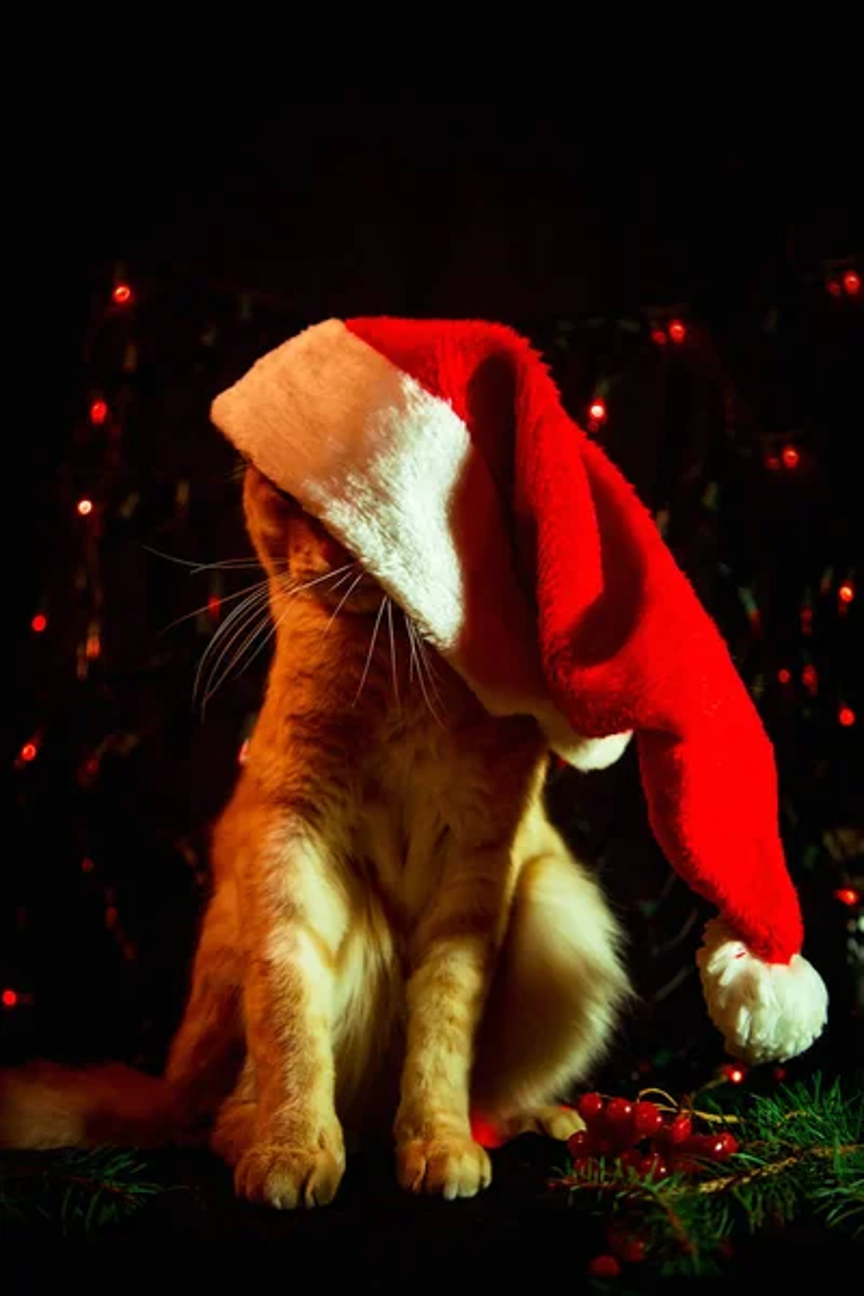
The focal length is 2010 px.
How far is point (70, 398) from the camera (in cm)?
110.1
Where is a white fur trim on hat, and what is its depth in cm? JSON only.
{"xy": [402, 510], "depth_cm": 85.5}
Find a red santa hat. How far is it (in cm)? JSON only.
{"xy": [543, 610], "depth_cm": 83.7}
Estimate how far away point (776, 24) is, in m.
1.035
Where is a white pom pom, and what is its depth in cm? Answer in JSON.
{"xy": [759, 999], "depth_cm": 82.0}
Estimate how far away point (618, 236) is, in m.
1.109
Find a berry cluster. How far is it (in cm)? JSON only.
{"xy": [642, 1137], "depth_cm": 85.9}
